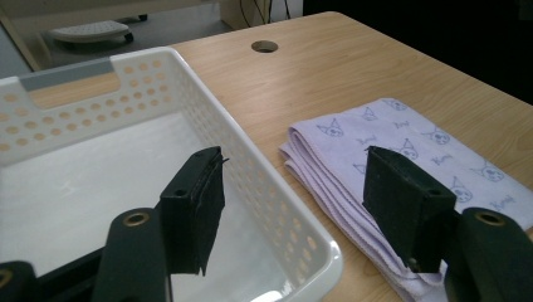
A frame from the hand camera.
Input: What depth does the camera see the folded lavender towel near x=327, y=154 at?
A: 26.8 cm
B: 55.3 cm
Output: A: 26.8 cm
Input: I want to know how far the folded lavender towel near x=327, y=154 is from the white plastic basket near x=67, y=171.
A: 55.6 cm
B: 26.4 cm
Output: B: 26.4 cm
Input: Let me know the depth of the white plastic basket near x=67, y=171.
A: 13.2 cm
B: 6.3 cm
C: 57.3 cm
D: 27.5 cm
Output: D: 27.5 cm
